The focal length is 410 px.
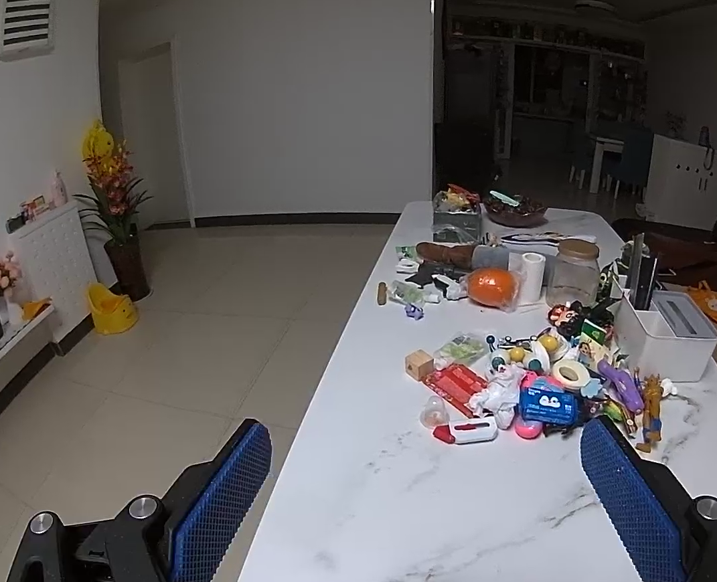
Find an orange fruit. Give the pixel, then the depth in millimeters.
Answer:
(493,287), 839 millimeters

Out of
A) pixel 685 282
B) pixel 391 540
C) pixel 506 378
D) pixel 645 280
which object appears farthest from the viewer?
pixel 685 282

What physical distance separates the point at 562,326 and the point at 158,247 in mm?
3731

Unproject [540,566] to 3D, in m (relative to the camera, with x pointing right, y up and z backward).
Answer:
(0.194, -0.313, -0.357)

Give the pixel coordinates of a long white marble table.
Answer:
(466,548)

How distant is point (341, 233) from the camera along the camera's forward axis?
343.0 centimetres

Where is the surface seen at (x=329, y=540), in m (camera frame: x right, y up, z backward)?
(-0.045, -0.296, -0.431)

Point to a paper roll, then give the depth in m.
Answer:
(533, 277), 0.851 m

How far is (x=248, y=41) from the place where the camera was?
3.04m

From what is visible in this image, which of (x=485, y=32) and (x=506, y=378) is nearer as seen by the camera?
(x=506, y=378)

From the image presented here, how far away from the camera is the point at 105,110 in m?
3.51

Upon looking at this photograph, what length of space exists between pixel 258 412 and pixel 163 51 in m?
3.57

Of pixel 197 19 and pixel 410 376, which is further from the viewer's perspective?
pixel 197 19

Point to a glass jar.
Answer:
[576, 277]

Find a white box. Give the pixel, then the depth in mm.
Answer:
[670, 334], 556 mm

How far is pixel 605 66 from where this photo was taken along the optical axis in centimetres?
501.0

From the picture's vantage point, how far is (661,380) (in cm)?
57.6

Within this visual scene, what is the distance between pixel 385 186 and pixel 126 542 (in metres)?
3.50

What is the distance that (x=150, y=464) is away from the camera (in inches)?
55.72

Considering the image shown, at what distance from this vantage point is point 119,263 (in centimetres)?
254.2

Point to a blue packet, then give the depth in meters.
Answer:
[549, 405], 0.514 meters

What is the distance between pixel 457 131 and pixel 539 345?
10.288 ft

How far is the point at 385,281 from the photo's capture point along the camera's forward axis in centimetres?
100.2
